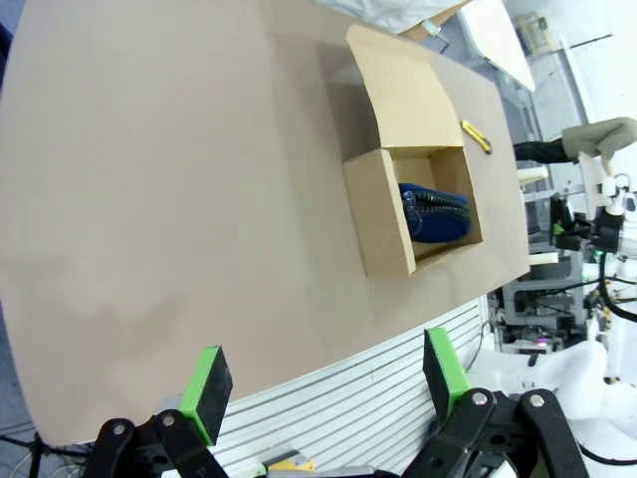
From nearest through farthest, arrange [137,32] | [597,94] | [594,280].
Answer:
[137,32] < [594,280] < [597,94]

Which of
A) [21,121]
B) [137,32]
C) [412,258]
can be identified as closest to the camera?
[21,121]

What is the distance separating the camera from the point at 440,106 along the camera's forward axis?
0.596 metres

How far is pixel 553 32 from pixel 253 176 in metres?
4.415

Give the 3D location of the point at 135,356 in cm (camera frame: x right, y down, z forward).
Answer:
(-19.6, 12.0, 34.3)

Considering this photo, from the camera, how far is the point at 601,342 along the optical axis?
207.0 centimetres

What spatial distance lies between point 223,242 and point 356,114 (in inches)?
12.57

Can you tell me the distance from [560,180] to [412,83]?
12.154 feet

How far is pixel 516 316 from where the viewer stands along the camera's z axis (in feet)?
8.367

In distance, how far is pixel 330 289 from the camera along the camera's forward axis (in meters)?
0.510

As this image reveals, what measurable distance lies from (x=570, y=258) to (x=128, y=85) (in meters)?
2.642

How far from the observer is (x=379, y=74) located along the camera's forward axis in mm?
503

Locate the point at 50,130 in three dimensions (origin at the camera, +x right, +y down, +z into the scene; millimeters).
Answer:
(-289, -122, 301)

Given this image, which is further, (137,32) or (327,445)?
(327,445)

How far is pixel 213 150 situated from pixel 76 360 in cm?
29.0

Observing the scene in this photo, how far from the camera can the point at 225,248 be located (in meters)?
0.420

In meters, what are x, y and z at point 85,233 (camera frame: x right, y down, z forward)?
(-0.243, -0.011, 0.323)

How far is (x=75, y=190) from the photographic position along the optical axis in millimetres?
318

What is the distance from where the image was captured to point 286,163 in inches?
18.97

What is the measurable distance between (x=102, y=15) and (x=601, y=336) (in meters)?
3.148

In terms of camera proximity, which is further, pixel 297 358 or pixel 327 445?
pixel 327 445

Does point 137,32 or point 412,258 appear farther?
point 412,258

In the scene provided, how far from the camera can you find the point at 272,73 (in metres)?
0.480
